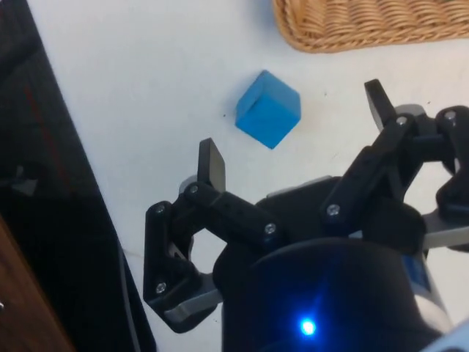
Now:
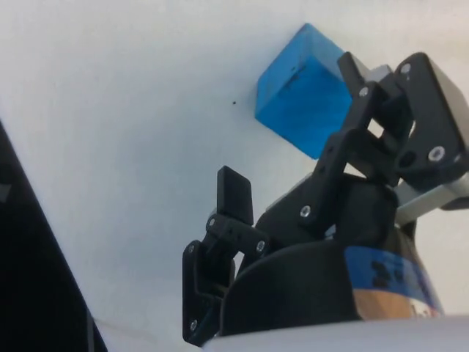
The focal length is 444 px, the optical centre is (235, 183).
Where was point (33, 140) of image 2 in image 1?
[93, 139]
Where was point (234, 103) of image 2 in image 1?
[224, 115]
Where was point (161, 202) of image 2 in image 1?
[176, 180]
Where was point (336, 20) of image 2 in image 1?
[282, 68]
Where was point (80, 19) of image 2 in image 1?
[130, 66]
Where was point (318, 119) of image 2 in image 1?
[271, 126]
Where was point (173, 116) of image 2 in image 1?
[185, 123]
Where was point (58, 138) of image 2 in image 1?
[110, 138]
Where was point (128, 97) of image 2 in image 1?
[157, 112]
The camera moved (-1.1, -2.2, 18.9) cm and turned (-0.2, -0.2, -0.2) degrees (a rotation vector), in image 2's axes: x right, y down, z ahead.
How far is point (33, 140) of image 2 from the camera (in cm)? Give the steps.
Match in image 1: (93, 139)
Lens distortion: small
With the camera's turn undone = (93, 139) rotated by (0.2, 0.2, 0.2) degrees = (95, 137)
Disparity in x = 95 - 33 = 62 px
Pixels from centre = 95 - 235 = -140 px
Depth = (focal length · move right - pixels from centre · move ahead) / disparity = (444 · (-1.1) - (-140) · 18.9) / 62 = (-488.4 - (-2646)) / 62 = 2157.6 / 62 = 34.8 cm
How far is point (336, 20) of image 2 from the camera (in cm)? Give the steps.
Match in image 1: (282, 68)
Lens distortion: small
With the camera's turn undone = (282, 68) rotated by (0.2, 0.2, 0.2) degrees = (284, 66)
Disparity in x = 284 - 336 = -52 px
Pixels from centre = 284 - 235 = 49 px
Depth = (focal length · move right - pixels from centre · move ahead) / disparity = (444 · (-1.1) - 49 · 18.9) / (-52) = (-488.4 - 926.1) / (-52) = -1414.5 / (-52) = 27.2 cm
